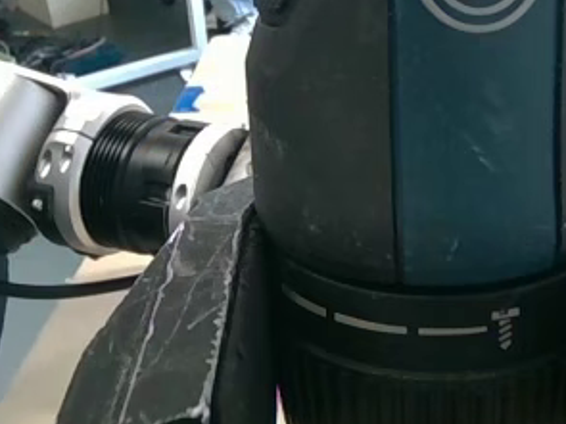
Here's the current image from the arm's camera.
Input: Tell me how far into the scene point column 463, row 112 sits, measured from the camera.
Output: Close to 0.065 m.
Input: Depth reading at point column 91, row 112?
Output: Approximately 0.304 m.
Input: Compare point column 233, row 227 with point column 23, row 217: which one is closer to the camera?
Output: Closer: point column 233, row 227
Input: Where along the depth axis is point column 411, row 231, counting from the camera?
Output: That's 0.069 m.
